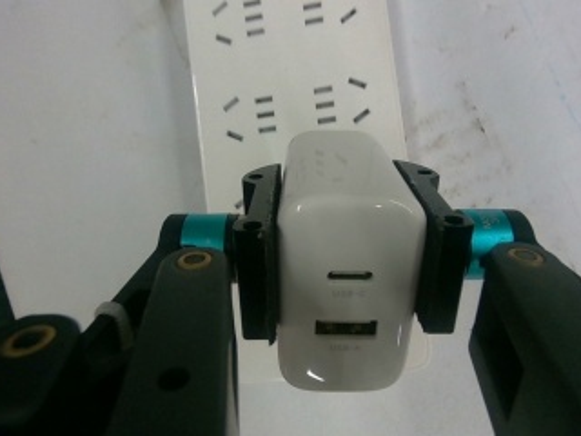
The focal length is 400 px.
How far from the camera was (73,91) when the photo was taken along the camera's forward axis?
0.216m

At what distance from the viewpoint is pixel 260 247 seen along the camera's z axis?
0.082 meters

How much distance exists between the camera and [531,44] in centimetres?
17.6

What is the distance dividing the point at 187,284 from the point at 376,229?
39mm

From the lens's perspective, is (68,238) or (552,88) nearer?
(552,88)

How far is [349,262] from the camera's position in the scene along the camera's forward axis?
0.085 meters

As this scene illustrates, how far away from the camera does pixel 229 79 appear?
0.170m

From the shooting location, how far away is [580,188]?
172mm

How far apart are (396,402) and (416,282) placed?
0.123m

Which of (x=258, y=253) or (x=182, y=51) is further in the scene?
(x=182, y=51)

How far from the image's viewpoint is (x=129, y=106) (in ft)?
0.689

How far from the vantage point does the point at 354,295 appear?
8.8cm

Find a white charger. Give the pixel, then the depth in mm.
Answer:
[349, 273], 86 mm

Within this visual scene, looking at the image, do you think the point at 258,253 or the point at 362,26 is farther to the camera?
the point at 362,26

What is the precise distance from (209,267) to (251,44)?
4.93 inches

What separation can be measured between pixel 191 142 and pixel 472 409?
7.39 inches

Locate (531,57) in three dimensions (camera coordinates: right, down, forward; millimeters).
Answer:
(110, -74, 176)

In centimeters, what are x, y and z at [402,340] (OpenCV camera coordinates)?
(2.6, 2.9, 9.3)
